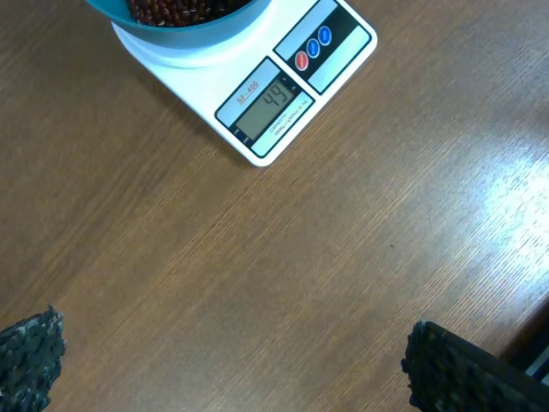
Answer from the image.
camera to the spot at pixel <422, 353> distance pls Answer: The range from the camera to the spot at pixel <422, 353> is 0.097 metres.
I want to know how far the display at <268, 103> is from the tabletop at <103, 229>. Answer: Measured point to point, the display at <268, 103> and the tabletop at <103, 229> are 0.180 metres apart.
Please report the distance between the lens and the display at <268, 103>. Answer: The range from the camera to the display at <268, 103> is 0.311 metres.
Camera distance of the spot at pixel <341, 283>? Answer: The z-distance from the camera to the spot at pixel <341, 283> is 0.323 metres.
Tell me how far into the scene the spot at pixel <68, 140> sits, measured from the camera. Answer: From where the picture was taken, the spot at pixel <68, 140> is about 0.319 metres away.
